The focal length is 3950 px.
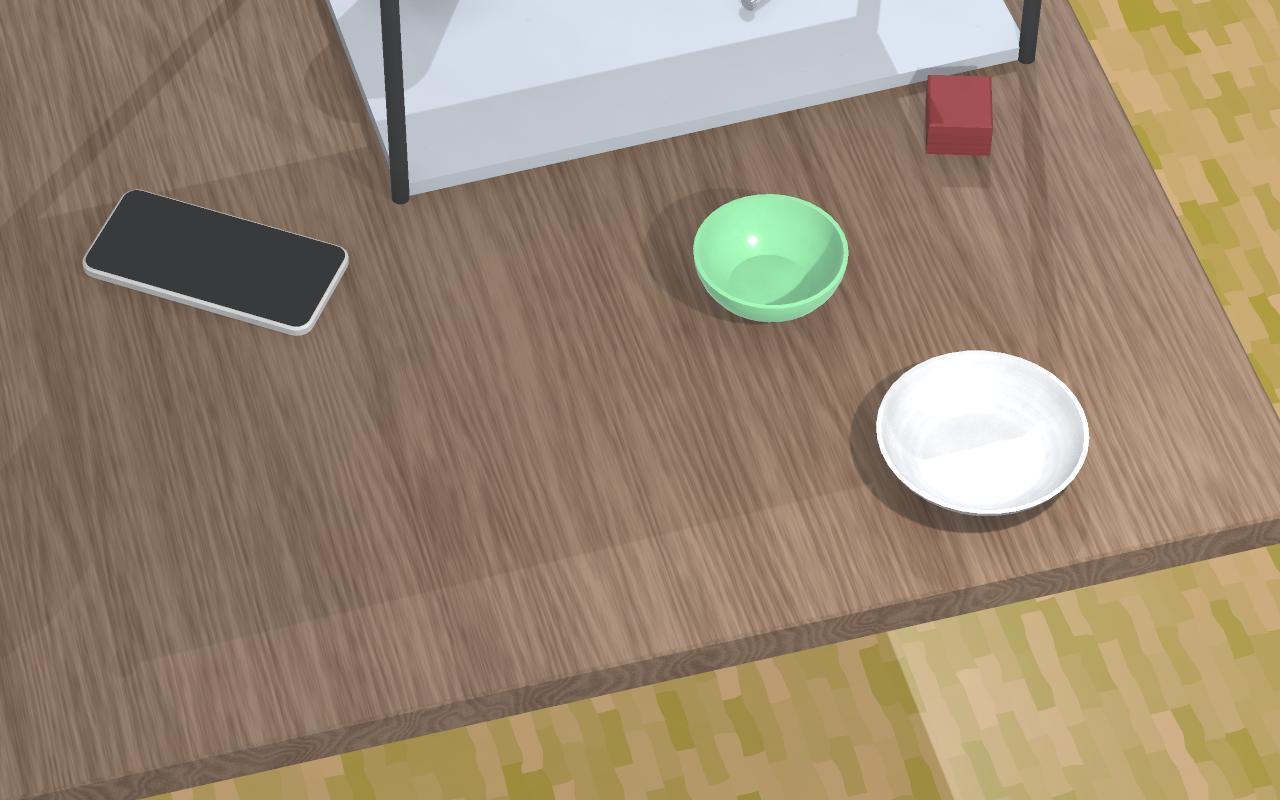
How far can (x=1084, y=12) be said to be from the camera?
11.658 ft

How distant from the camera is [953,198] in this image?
257.4 cm

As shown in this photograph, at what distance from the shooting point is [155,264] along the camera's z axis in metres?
2.521

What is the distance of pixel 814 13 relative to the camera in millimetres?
2668

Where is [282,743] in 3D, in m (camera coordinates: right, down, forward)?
(-0.208, 0.200, 2.296)

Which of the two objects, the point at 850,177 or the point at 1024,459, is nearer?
the point at 1024,459

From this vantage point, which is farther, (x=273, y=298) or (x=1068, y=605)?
(x=1068, y=605)

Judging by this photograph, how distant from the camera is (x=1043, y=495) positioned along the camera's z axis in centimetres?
239.1

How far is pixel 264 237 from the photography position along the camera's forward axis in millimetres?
2536

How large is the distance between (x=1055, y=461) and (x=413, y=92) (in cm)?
51.2

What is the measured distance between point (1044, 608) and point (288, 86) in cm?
82.4

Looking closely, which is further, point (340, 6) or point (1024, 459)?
point (340, 6)

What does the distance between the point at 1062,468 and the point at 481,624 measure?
0.369m

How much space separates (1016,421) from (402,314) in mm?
395

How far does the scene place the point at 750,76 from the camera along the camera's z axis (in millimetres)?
2629

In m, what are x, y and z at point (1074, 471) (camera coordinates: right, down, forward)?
(0.263, 0.043, 2.388)

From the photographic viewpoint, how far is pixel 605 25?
2659 mm
